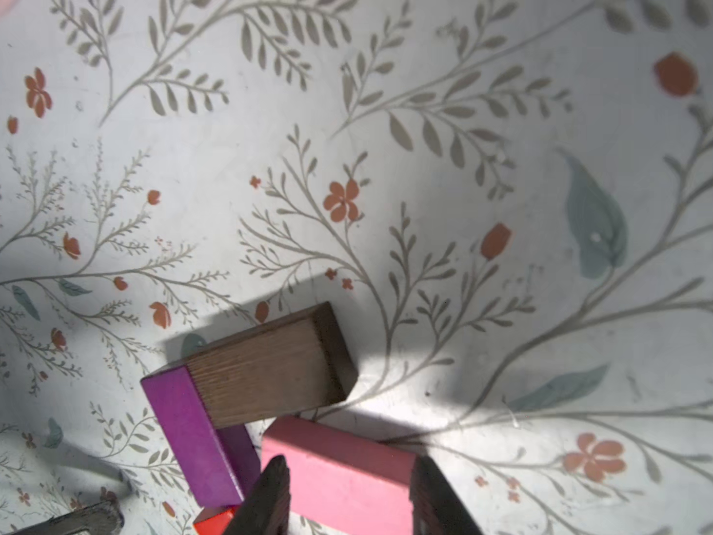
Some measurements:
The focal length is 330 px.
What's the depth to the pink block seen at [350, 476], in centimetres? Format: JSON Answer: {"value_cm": 11}
